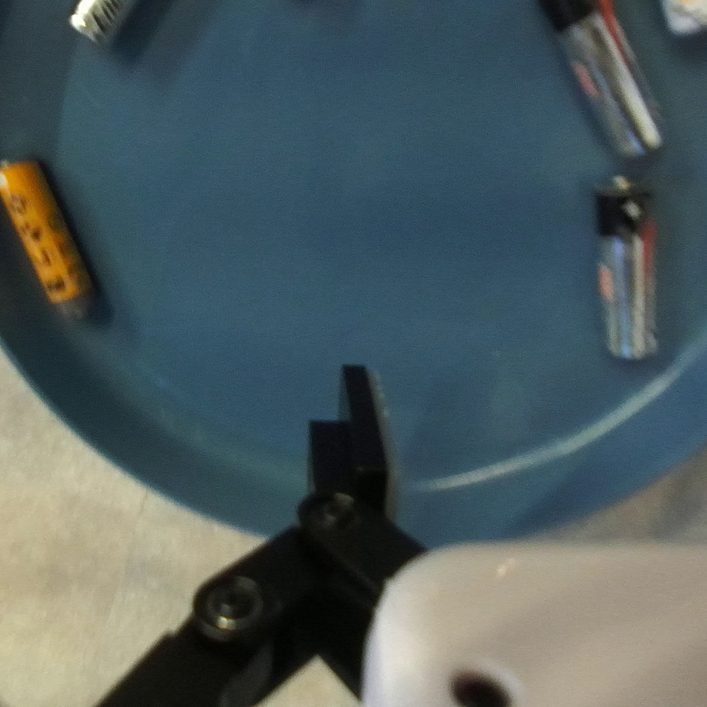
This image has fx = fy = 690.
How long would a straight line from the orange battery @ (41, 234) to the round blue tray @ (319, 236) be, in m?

0.08

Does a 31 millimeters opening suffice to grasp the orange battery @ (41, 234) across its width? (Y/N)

Y

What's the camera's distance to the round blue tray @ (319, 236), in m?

0.21

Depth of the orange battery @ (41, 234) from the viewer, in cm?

21

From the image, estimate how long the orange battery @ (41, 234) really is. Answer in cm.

5

